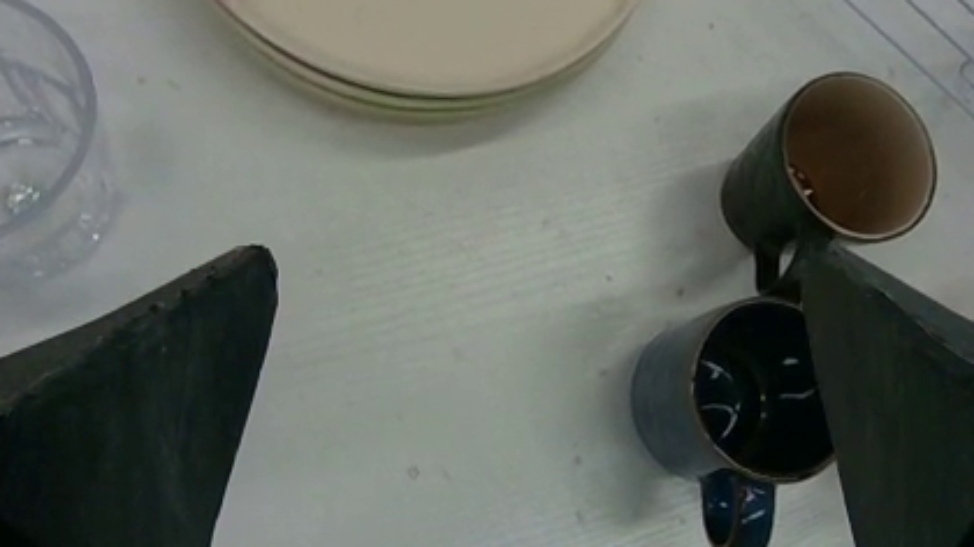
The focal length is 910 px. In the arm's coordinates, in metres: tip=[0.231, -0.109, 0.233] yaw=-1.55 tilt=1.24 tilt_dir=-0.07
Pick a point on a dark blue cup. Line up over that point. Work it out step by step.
Dark blue cup: at (729, 406)
Where the gripper would land: (403, 431)
Error right in the image ≈ 0.124 m
Error up in the image ≈ 0.010 m
Image right, in the arm's axes = (cos(yaw), sin(yaw)) = (cos(-1.55), sin(-1.55)) = (0.021, -1.000)
Image up, in the arm's axes = (-sin(yaw), cos(yaw)) = (1.000, 0.021)
Move = error right × image right + error up × image up = 0.124 × (0.021, -1.000) + 0.010 × (1.000, 0.021) = (0.013, -0.124) m
New position = tip + move = (0.231, -0.109) + (0.013, -0.124) = (0.244, -0.233) m
Distance to move = √(0.013² + (-0.124)²) = 0.125 m
Lined up already (within 0.02 m)? 0.125 ≥ 0.02, so no
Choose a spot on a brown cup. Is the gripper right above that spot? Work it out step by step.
Brown cup: at (840, 165)
Where the gripper would land: (403, 431)
Error right in the image ≈ 0.179 m
Error up in the image ≈ 0.115 m
Image right, in the arm's axes = (cos(yaw), sin(yaw)) = (cos(-1.55), sin(-1.55)) = (0.021, -1.000)
Image up, in the arm's axes = (-sin(yaw), cos(yaw)) = (1.000, 0.021)
Move = error right × image right + error up × image up = 0.179 × (0.021, -1.000) + 0.115 × (1.000, 0.021) = (0.119, -0.177) m
New position = tip + move = (0.231, -0.109) + (0.119, -0.177) = (0.350, -0.286) m
Distance to move = √(0.119² + (-0.177)²) = 0.213 m
Lined up (within 0.02 m)? 0.213 ≥ 0.02, so no
